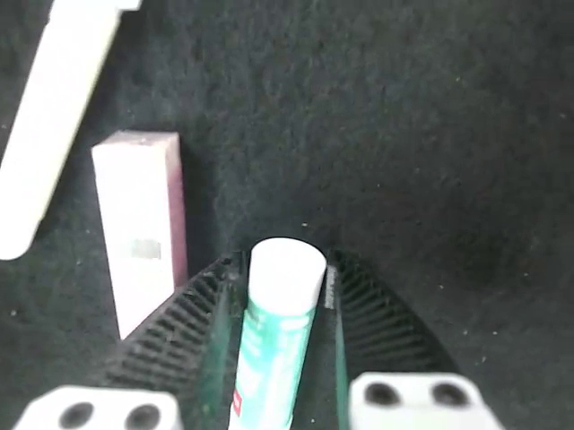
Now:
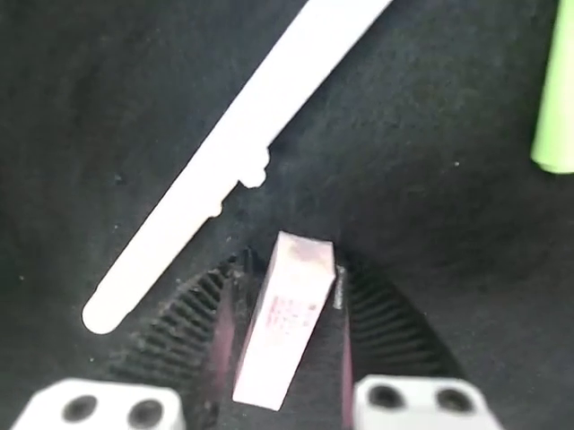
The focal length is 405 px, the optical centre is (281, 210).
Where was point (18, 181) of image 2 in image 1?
out of view
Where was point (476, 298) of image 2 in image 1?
[436, 148]
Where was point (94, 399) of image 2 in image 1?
on the gripper
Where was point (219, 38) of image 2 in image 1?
out of view
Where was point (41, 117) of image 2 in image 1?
out of view
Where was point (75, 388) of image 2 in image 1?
on the gripper
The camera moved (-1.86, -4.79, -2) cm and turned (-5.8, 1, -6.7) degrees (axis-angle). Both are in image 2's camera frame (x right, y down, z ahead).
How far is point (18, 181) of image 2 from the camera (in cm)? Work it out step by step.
In image 1: out of view, so can't triangulate
Estimated depth ≈ 11.5 cm
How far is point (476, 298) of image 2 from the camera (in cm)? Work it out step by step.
In image 1: (436, 148)
Lens distortion: small
With the camera's turn undone = (436, 148) rotated by (5.8, -1, 6.7) degrees = (439, 124)
Parallax in y = 124 - 298 = -174 px
Pixels from centre = 124 - 210 = -86 px
Depth = (focal length × move down - pixels from centre × move ahead) / parallax = (405 × (-4.79) - (-86) × (-2)) / (-174) = (-1939.95 - 172) / (-174) = -2111.95 / (-174) = 12.1 cm
